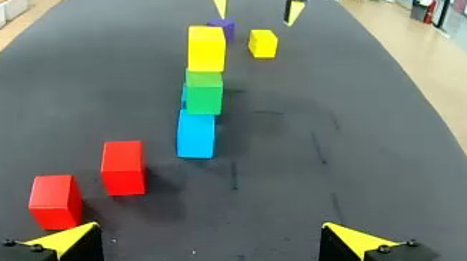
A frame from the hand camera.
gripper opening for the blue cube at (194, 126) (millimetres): 30
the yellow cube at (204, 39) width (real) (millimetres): 29
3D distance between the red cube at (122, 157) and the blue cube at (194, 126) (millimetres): 65
